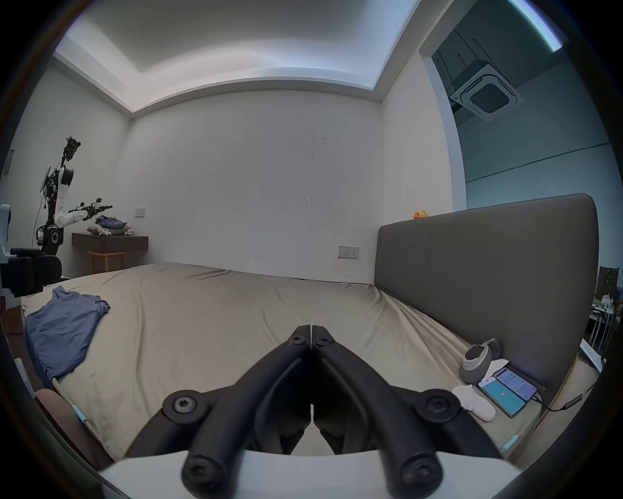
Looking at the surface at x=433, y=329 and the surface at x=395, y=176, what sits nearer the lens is the surface at x=433, y=329.
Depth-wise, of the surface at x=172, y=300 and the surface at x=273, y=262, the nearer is the surface at x=172, y=300.
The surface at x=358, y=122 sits 1.47 m from the camera.
